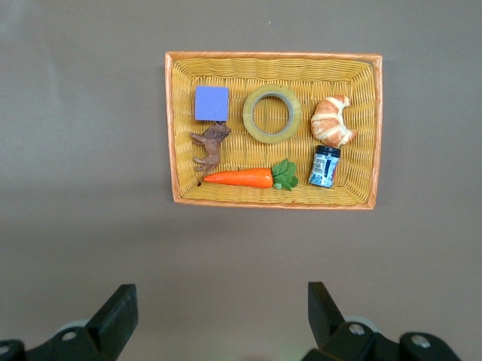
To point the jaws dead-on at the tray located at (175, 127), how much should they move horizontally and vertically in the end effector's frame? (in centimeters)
11.3 cm left / 11.6 cm up
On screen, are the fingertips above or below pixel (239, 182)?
below
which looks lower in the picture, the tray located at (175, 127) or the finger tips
the finger tips
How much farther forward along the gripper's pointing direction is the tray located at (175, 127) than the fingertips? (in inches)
15.8 in
